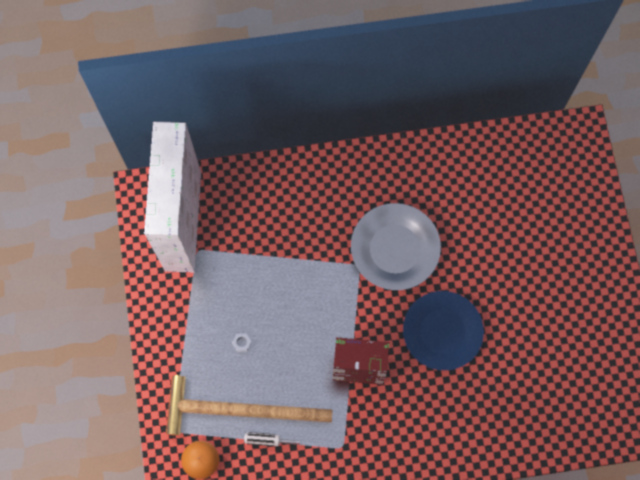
Comparing how far the plate at (443, 330) and pixel (555, 477) are from the camera, the farther is pixel (555, 477).
The distance from the camera to the box at (173, 197) is 2.0m.
Comparing pixel (357, 421) with pixel (45, 137), the nearer to the camera is pixel (357, 421).
The estimated depth of the screwdriver at (266, 439) from the camera is 2.1m.
A straight line from the box at (173, 197) to the plate at (443, 330) would be 0.6m long.
Pixel (203, 109) sits 2.4m from the camera.
The estimated depth of pixel (198, 189) from the camera is 2.3m.
Along the camera's viewing axis, pixel (186, 172) is 2.1m out.
